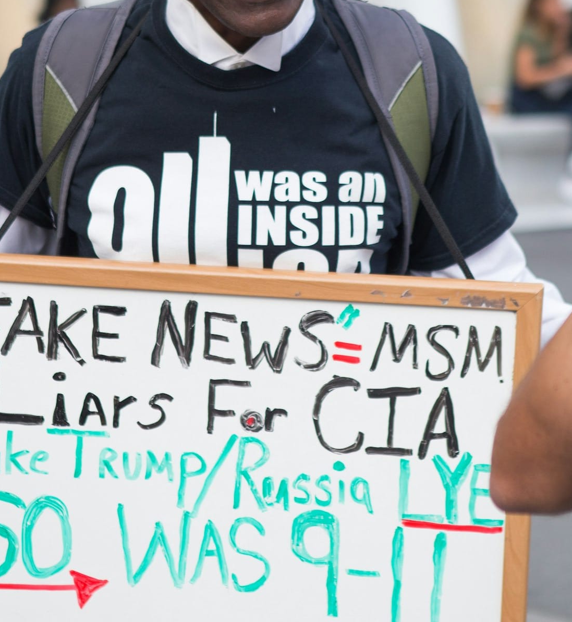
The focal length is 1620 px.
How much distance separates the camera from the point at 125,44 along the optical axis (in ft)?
7.14

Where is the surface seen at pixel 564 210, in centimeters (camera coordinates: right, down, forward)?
(216, -78, 1263)

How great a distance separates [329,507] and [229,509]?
0.13 m

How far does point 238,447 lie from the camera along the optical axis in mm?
2096

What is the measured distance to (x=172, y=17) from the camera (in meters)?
2.19

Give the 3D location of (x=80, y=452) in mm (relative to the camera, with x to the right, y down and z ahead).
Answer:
(-267, 183, 2108)

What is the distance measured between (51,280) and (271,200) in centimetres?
30

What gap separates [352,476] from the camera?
2.11 meters

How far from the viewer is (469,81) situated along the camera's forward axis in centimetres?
223

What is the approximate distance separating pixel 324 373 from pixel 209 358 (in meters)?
0.15

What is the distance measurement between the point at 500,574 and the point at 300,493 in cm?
28

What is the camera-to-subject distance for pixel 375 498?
2.12 m

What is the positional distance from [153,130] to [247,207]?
165 mm

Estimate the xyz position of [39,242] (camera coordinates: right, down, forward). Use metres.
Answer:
(-0.36, -0.10, 2.37)

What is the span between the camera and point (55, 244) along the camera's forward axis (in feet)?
7.64

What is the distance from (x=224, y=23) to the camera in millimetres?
2094

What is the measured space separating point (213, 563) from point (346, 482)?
204 millimetres

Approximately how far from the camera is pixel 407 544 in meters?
2.12
